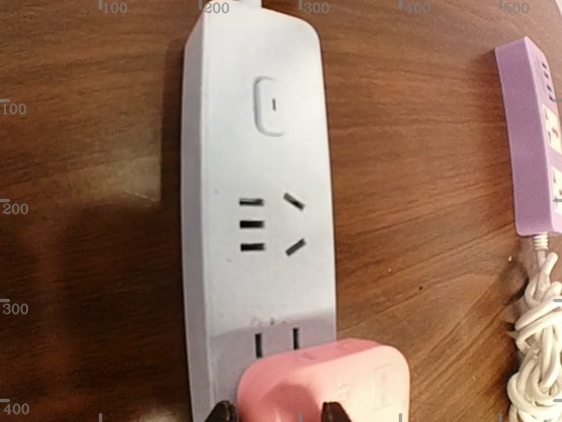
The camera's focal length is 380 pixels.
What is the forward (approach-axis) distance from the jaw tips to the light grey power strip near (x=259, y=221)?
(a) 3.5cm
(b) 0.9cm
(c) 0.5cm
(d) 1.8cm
a

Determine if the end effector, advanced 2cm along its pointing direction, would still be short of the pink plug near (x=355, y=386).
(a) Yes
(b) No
b

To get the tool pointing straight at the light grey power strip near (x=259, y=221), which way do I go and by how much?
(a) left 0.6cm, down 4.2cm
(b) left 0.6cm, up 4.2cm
b

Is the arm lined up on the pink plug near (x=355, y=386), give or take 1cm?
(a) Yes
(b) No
b

